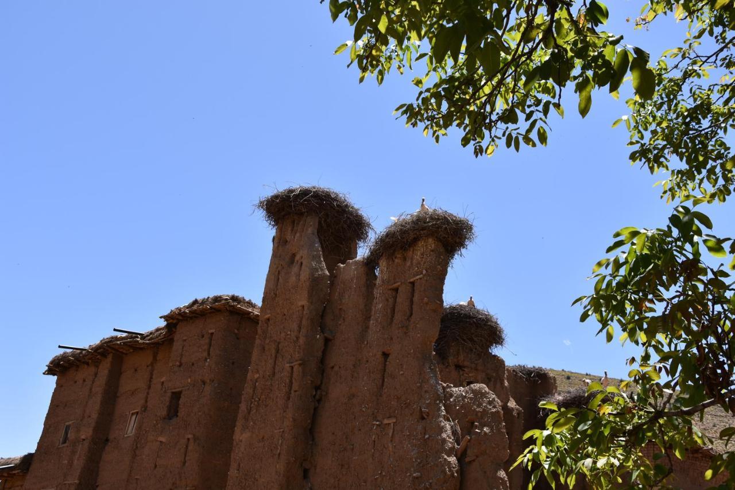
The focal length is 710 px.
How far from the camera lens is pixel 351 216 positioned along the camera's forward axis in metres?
14.4

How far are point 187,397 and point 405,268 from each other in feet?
20.5

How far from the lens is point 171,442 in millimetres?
14828

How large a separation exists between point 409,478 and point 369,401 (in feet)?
5.10

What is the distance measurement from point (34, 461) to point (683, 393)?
21.4m

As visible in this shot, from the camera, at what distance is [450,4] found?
398cm

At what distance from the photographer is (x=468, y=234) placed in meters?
11.7

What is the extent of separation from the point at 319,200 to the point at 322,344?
307 cm

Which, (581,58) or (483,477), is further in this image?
(483,477)

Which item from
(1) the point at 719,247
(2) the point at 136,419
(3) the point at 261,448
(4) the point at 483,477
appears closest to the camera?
(1) the point at 719,247

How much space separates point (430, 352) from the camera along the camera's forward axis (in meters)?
10.8

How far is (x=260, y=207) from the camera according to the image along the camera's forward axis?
14.8 meters

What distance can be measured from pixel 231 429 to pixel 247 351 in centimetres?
178

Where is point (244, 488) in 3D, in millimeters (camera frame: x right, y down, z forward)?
(-2071, 4113, 12047)

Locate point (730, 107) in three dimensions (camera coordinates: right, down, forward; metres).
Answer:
(3.78, -1.43, 7.43)

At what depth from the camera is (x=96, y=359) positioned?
20.1 metres

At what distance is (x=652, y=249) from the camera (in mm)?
4129

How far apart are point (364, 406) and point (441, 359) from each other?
4.14 metres

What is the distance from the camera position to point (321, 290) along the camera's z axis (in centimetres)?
1300

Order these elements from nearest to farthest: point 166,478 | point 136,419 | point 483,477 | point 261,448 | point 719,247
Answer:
1. point 719,247
2. point 483,477
3. point 261,448
4. point 166,478
5. point 136,419

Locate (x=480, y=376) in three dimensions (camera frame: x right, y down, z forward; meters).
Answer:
(2.38, 2.77, 15.03)

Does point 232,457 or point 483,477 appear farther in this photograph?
point 232,457

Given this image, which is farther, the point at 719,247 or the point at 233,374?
the point at 233,374
